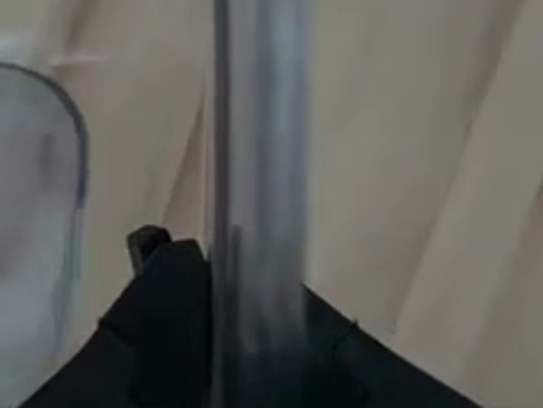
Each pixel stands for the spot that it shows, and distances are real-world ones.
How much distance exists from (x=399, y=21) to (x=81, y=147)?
182mm

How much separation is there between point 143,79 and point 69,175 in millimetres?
64

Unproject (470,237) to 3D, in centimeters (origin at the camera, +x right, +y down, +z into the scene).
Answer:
(10.5, 1.7, 42.9)

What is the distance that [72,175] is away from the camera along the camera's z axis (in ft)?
1.245

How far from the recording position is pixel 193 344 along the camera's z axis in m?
0.074

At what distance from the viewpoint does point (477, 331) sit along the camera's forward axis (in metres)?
0.436

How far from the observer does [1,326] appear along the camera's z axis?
0.380 metres

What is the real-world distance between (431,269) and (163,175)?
0.508 feet

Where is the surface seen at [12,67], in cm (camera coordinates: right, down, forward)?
(-13.5, -7.1, 36.6)

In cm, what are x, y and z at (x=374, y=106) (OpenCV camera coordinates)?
(5.3, -5.3, 40.9)

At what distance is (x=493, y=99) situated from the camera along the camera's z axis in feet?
1.384

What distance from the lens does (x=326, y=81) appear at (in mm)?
402

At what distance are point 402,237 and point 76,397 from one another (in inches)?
14.54

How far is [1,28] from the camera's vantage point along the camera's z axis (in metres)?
0.363

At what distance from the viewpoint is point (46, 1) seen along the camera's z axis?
0.366 meters

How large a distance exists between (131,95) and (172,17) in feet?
0.152

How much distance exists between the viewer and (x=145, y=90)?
15.05 inches

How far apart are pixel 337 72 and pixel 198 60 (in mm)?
75
